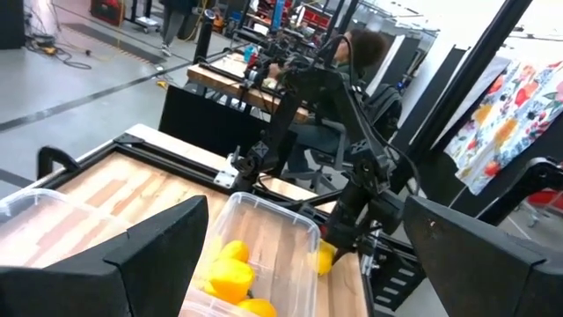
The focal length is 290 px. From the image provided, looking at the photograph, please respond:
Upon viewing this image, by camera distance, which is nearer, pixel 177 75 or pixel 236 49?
pixel 236 49

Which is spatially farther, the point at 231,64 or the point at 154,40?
the point at 154,40

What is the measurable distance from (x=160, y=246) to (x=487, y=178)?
305.6cm

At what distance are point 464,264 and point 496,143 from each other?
3.216 m

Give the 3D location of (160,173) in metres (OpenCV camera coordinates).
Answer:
(-0.334, 0.033, 0.773)

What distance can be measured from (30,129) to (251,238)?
7.413 ft

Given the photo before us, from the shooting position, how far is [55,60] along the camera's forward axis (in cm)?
307.3

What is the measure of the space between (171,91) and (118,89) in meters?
1.757

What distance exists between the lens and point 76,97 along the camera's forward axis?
2.622 metres

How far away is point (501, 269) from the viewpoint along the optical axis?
0.065 metres

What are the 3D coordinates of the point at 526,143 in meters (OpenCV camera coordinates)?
(1.962, -0.144, 2.272)

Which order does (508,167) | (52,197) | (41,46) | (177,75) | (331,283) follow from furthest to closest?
(177,75), (41,46), (508,167), (331,283), (52,197)

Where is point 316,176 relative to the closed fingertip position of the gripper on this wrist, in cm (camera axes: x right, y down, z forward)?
(29.7, 12.6, 255.1)

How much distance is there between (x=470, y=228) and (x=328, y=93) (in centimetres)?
55.7

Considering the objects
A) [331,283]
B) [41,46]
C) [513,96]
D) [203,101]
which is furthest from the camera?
[41,46]

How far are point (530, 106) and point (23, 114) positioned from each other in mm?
4118

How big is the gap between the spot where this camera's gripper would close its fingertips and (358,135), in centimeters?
49.3

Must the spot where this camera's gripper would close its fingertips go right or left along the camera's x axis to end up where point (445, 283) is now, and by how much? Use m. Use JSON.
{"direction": "right", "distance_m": 0.038}

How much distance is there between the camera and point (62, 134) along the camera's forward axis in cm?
212.5

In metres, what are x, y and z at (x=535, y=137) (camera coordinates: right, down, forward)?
(1.975, -0.181, 2.206)

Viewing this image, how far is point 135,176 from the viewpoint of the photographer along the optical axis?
72.4 cm

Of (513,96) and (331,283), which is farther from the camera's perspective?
(513,96)

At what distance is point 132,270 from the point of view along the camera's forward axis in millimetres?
62

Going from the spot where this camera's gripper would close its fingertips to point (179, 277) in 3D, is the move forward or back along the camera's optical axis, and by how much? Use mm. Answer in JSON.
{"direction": "back", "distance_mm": 25}

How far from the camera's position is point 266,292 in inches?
22.73

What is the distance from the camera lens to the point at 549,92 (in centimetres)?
230.4

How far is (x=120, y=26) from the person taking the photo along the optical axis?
497.4 cm
